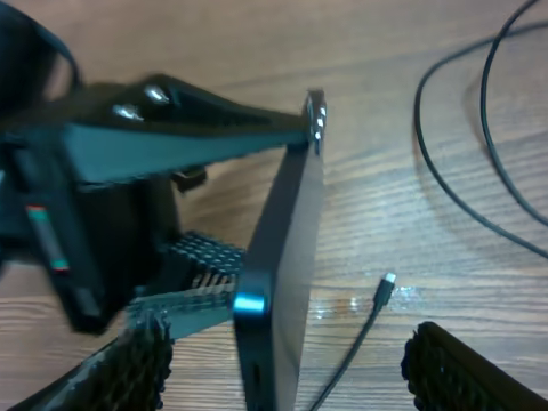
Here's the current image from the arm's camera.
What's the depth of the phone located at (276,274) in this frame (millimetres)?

Looks like 77 mm.

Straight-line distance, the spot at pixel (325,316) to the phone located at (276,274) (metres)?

About 0.260 m apart.

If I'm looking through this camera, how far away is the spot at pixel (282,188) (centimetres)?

10.6 cm or so.

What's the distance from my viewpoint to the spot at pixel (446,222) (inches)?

It's about 12.3 in away.

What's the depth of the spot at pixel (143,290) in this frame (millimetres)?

Depth: 181 mm.

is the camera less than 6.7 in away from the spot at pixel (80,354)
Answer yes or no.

no

